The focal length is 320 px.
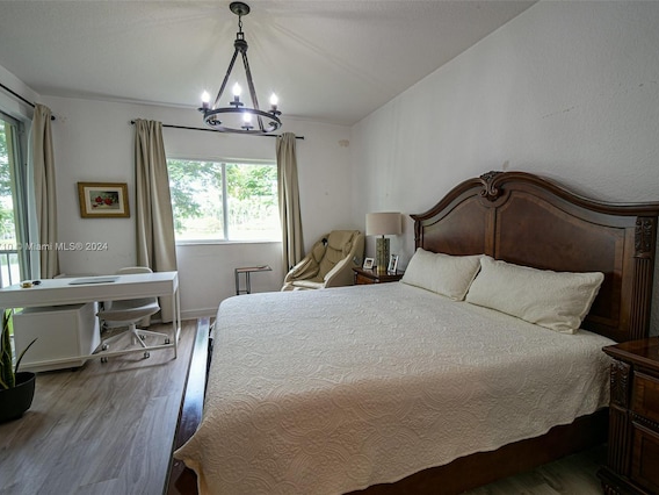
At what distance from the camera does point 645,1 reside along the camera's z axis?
1.55 m

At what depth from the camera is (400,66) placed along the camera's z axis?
2859 millimetres

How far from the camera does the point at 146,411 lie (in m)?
2.11

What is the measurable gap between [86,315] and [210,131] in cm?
253

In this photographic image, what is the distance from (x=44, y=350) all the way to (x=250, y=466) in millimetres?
2582

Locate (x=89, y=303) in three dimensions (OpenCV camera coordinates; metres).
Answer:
(-2.12, 0.50, 2.82)

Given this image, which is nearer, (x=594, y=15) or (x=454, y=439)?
(x=454, y=439)

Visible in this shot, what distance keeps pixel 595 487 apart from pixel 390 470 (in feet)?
3.58

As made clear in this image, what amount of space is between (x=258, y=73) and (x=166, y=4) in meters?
1.04

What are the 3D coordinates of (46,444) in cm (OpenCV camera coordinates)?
(-161, 112, 181)

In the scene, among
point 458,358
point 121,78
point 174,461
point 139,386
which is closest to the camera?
point 174,461

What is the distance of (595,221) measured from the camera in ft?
5.59

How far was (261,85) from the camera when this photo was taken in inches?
127

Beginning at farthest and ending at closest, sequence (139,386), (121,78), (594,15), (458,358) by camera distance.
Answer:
(121,78)
(139,386)
(594,15)
(458,358)

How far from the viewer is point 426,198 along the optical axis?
125 inches

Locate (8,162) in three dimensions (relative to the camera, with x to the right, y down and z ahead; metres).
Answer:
(-3.12, -0.83, 3.10)

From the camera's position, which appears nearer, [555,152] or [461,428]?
[461,428]

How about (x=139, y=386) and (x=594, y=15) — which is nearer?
(x=594, y=15)

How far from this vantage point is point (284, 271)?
4.38 metres

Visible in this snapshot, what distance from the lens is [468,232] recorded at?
8.37 ft

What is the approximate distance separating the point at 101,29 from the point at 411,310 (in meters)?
2.94

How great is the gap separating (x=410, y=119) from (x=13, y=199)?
13.3 ft

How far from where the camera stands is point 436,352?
1363mm
